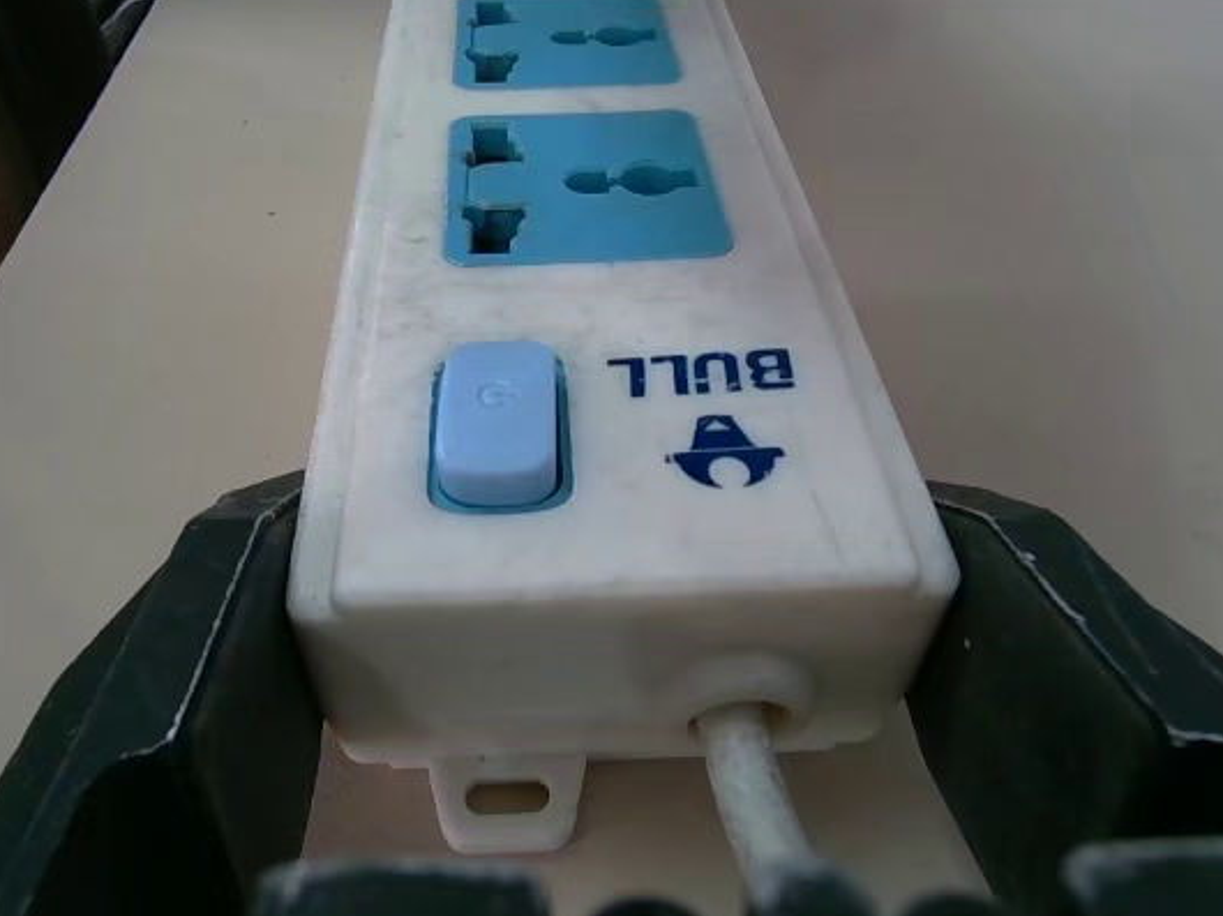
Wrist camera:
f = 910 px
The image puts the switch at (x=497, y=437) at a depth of 0.08 metres.
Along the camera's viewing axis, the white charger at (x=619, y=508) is 0.07 metres out.
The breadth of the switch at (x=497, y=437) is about 0.01 metres.
